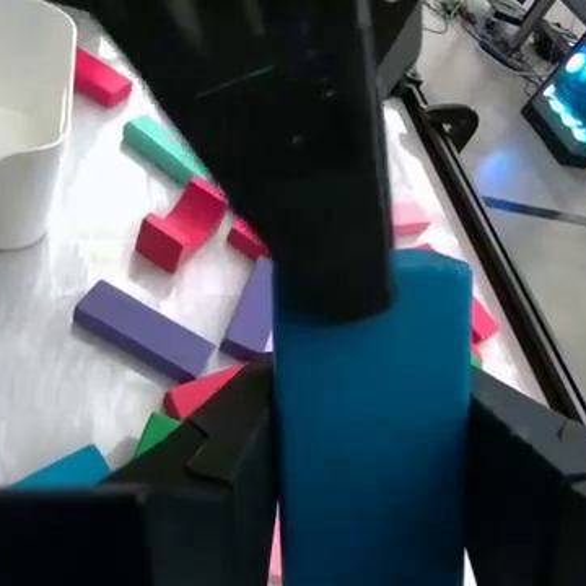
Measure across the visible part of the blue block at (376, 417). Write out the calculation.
Physical span ≈ 2.9 cm
Edges: (277, 417), (467, 417)
Span in pixels = 467 − 277 = 190 px
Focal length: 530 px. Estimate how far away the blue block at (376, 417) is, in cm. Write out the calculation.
Depth = focal length × physical span / span in pixels = 530 × 2.9 / 190 = 8.1 cm
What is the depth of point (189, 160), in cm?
38.7
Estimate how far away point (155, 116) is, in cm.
42.7
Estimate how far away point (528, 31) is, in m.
3.469
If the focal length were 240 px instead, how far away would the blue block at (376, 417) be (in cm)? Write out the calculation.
Depth = focal length × physical span / span in pixels = 240 × 2.9 / 190 = 3.7 cm
